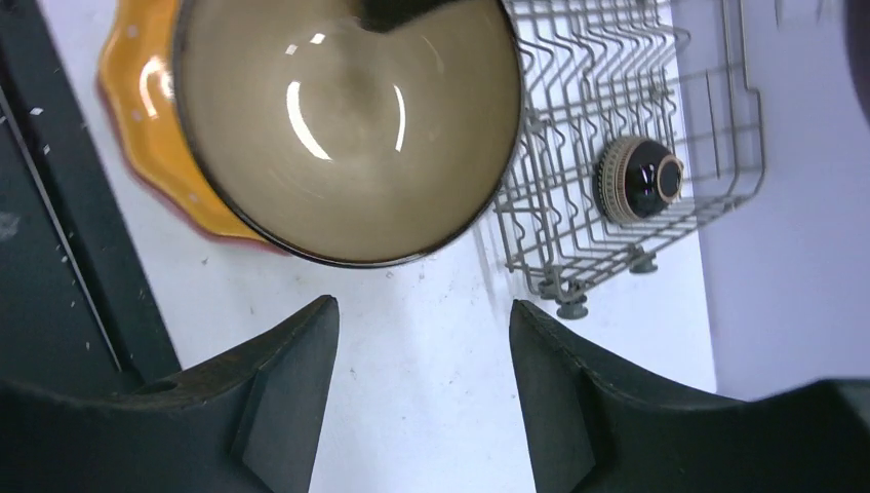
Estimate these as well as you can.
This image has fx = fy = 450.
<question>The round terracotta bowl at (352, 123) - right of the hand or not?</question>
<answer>No.</answer>
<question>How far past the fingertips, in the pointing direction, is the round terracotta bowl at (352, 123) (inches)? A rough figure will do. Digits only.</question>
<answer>4</answer>
